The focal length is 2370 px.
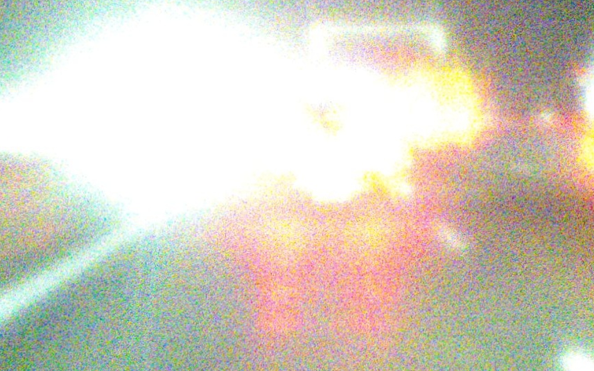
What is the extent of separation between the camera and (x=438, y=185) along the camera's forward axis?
31.7m

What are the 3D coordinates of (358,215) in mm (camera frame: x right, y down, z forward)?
(821, 401, 31578)

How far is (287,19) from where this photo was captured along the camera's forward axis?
5800cm

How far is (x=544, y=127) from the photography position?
57.8 meters

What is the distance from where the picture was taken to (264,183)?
104 feet

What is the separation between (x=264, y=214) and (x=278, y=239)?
375mm

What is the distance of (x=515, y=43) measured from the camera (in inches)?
2276

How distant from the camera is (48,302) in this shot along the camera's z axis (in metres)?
19.4

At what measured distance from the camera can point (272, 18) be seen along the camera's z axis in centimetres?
5797

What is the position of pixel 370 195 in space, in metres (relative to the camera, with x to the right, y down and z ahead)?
(0.98, 0.13, 31.59)

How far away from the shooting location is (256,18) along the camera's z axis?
5793cm

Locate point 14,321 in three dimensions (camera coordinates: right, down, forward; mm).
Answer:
(-2090, 1001, 17620)

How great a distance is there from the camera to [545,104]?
58.1 metres
